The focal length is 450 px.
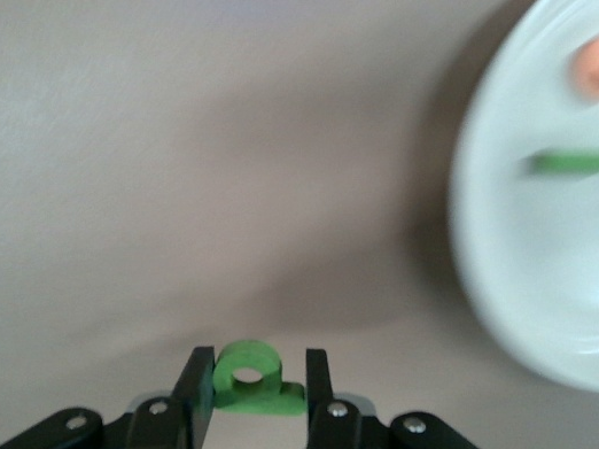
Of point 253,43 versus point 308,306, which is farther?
point 308,306

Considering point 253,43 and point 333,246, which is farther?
point 333,246

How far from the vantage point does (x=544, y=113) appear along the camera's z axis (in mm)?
187

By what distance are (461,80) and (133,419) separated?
172 millimetres

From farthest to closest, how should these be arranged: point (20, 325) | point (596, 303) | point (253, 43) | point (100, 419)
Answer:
point (596, 303) > point (20, 325) > point (253, 43) > point (100, 419)

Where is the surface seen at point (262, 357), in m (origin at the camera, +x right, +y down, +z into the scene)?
(-0.013, 0.045, 0.152)

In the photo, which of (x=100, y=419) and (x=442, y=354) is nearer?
(x=100, y=419)

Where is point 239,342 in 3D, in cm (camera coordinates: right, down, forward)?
(-2.1, 4.2, 15.7)

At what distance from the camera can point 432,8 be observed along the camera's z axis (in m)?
0.177

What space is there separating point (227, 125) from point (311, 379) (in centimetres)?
10.5

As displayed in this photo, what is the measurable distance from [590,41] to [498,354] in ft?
0.484

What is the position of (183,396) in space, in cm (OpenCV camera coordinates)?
(-3.3, 4.9, 12.6)

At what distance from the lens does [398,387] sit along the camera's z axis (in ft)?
0.738

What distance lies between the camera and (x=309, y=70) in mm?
179

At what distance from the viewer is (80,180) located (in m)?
0.182

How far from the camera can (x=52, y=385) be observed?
207 mm

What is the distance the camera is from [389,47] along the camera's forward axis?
17.9 centimetres

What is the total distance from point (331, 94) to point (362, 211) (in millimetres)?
52

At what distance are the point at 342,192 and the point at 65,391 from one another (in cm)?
16.0

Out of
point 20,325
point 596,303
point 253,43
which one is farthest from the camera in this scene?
point 596,303

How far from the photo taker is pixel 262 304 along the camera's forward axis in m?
0.206

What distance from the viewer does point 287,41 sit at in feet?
0.574

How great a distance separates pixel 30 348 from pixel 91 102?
116 mm
